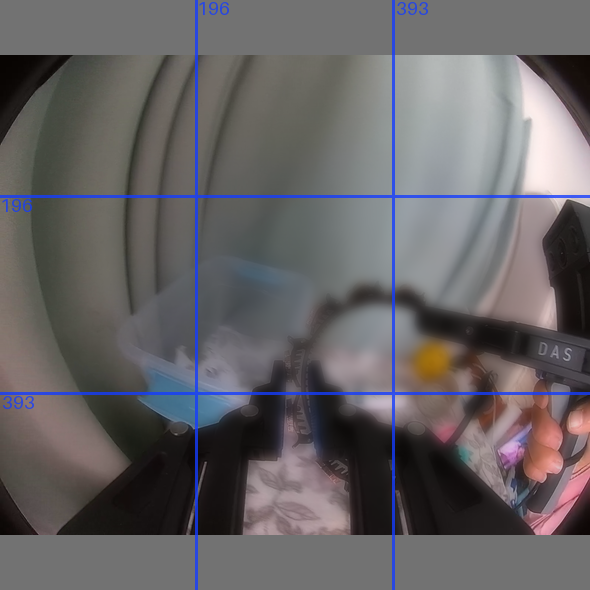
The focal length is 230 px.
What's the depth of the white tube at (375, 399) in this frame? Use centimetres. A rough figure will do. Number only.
37
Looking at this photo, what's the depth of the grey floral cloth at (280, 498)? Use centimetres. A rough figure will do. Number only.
21
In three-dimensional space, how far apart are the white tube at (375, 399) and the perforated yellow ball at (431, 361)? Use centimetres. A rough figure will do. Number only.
18
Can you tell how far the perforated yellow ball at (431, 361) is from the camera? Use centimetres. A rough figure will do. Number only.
44
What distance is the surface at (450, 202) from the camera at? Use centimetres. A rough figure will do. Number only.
30
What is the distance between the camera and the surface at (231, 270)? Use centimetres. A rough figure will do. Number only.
43
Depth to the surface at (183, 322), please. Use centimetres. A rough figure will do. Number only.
34
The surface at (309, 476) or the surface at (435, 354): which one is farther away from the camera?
surface at (435, 354)
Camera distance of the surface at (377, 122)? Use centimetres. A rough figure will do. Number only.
25
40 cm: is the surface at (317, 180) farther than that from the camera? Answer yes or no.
no
